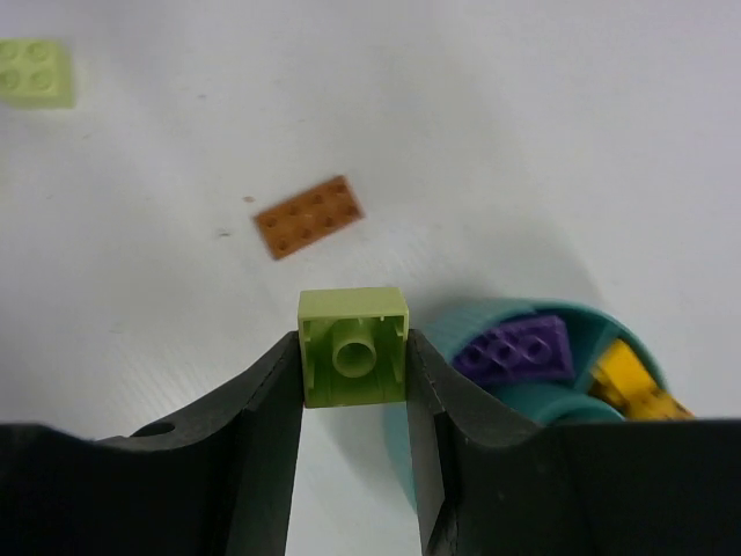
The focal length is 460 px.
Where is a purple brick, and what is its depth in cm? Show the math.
Pixel: (526, 350)
Endpoints: (509, 321), (514, 381)
Size in pixels = sqrt((514 - 509)**2 + (381 - 321)**2) = 60 px
True size ~ 3.1 cm
Distance = focal length * true size / size in pixels = 460 * 3.1 / 60 = 23.8 cm
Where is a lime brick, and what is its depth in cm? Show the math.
Pixel: (353, 330)
Endpoints: (351, 288), (358, 404)
Size in pixels = sqrt((358 - 351)**2 + (404 - 288)**2) = 116 px
True size ~ 3.7 cm
Distance = focal length * true size / size in pixels = 460 * 3.7 / 116 = 14.7 cm
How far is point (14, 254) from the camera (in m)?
0.265
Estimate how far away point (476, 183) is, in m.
0.319
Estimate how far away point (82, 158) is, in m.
0.271
